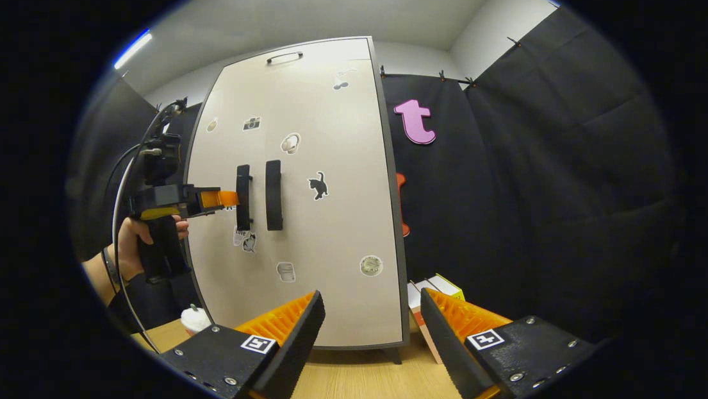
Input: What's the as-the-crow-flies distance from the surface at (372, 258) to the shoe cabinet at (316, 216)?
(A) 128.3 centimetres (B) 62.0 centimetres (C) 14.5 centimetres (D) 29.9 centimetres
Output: (C) 14.5 centimetres
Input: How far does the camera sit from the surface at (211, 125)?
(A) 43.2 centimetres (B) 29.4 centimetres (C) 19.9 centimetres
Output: (A) 43.2 centimetres
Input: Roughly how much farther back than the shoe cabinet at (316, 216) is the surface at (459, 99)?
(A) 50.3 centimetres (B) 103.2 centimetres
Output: (A) 50.3 centimetres
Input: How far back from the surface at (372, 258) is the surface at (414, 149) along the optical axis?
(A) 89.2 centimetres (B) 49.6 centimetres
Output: (B) 49.6 centimetres
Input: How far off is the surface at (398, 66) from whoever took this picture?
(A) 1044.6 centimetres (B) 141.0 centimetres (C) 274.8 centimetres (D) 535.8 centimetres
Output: (B) 141.0 centimetres
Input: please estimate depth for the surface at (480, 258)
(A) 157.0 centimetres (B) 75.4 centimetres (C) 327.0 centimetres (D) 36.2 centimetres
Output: (B) 75.4 centimetres
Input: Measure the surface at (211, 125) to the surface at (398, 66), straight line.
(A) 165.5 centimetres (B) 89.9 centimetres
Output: (A) 165.5 centimetres
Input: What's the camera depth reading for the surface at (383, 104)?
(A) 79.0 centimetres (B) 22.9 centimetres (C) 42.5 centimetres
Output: (C) 42.5 centimetres
